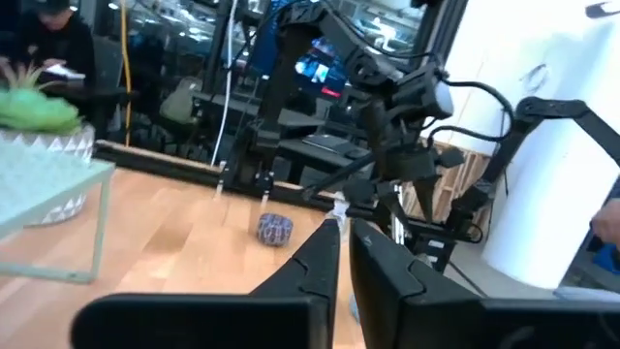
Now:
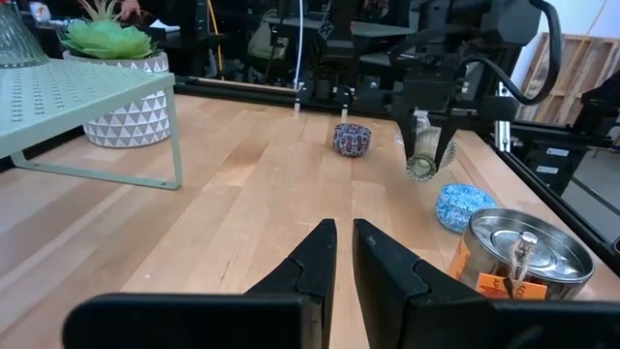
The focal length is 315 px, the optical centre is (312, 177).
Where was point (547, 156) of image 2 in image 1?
[429, 247]
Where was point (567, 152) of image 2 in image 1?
[442, 245]
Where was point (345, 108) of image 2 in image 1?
[266, 194]
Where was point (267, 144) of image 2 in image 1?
[190, 229]
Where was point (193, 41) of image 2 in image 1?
[99, 93]
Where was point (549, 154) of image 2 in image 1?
[430, 246]
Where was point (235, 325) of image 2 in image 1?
on the gripper
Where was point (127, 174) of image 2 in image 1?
[22, 263]
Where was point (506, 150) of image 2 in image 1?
[400, 243]
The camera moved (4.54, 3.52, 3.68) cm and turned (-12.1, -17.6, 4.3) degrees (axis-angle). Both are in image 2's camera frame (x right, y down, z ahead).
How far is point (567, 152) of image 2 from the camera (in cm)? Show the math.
In image 1: (442, 245)
Lens distortion: small
Corrected for the turn = (442, 245) rotated by (12.1, 17.6, -4.3) degrees = (575, 168)
Parallax in y = 168 - 152 = 16 px
Pixels from centre = 168 - 177 = -9 px
Depth = (focal length · move down - pixels from centre · move ahead) / parallax = (315 · 3.52 - (-9) · 3.68) / 16 = (1108.8 - (-33.12)) / 16 = 1141.92 / 16 = 71.4 cm
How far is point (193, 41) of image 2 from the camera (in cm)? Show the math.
In image 1: (99, 93)
Lens distortion: small
Corrected for the turn = (99, 93) rotated by (12.1, 17.6, -4.3) degrees = (202, 47)
Parallax in x = 202 - 193 = 9 px, too small to triangulate
Estimated depth ≈ 219.9 cm
